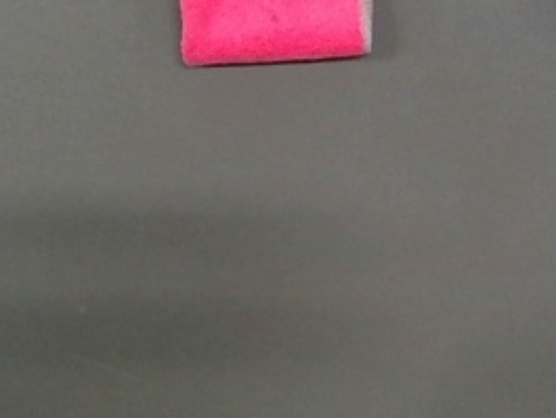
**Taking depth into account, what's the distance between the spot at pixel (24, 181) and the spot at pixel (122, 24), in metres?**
Estimated: 0.131 metres.

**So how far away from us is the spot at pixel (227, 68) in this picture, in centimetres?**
It's roughly 53.6 centimetres from the lens.

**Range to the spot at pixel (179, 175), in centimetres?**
Its depth is about 55.9 centimetres.

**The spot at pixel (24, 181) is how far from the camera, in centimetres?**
Maybe 57.2 centimetres.

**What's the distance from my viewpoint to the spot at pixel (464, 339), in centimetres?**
The spot at pixel (464, 339) sits about 56.7 centimetres away.

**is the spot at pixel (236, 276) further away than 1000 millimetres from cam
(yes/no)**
no

